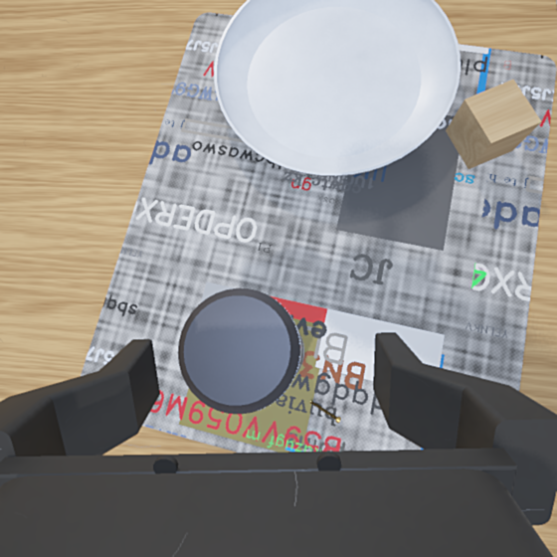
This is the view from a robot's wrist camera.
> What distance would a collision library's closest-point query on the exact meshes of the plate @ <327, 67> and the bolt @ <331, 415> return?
~170 millimetres.
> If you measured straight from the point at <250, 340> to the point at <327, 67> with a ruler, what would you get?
~276 millimetres.
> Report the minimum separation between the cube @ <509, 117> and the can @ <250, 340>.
~190 millimetres.
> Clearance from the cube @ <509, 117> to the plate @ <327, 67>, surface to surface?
~6 millimetres.
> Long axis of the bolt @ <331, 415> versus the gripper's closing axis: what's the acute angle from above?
~33 deg.
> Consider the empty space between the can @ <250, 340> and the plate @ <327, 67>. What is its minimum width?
~112 millimetres.
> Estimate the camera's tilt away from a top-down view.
~12 deg.
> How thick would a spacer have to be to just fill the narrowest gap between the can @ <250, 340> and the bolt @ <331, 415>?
~21 millimetres.
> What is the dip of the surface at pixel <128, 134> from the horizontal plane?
~0 deg.
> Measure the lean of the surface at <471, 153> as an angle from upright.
~0 deg.
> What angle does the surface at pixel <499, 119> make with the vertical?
~90 deg.
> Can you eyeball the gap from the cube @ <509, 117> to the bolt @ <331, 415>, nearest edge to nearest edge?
~221 millimetres.
